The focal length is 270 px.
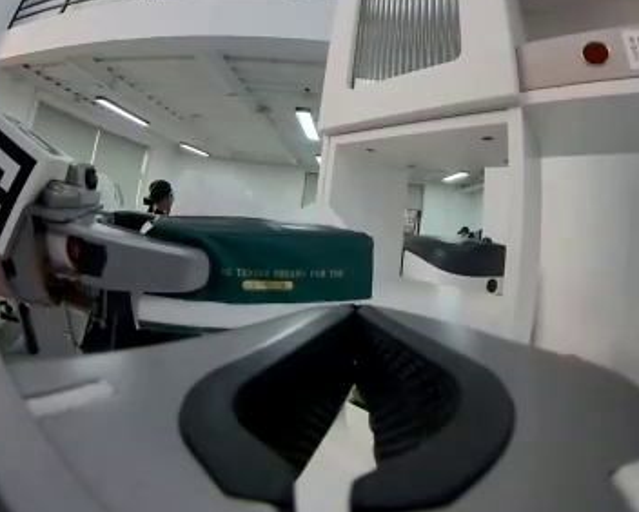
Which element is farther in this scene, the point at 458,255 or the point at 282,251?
the point at 458,255

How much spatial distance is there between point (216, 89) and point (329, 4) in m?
2.129

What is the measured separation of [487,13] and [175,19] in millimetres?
2582

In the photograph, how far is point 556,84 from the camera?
166mm

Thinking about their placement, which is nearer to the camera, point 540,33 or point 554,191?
point 540,33

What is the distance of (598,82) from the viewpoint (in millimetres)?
137

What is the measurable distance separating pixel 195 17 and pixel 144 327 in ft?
8.310

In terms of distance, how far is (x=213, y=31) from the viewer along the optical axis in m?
1.596

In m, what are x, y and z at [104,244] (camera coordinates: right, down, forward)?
(-0.118, 0.000, 0.137)

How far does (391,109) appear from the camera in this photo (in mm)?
297

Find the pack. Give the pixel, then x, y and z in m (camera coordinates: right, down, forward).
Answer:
(255, 258), at (-0.039, 0.002, 0.170)

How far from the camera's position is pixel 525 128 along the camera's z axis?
21.0 centimetres

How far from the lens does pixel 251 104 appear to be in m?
3.310

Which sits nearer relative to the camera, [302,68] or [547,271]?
[547,271]

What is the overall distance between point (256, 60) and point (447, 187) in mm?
4747

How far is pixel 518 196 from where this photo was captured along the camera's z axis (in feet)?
0.702

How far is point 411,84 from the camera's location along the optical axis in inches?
10.72

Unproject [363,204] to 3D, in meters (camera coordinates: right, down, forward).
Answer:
(0.077, -0.088, 0.465)
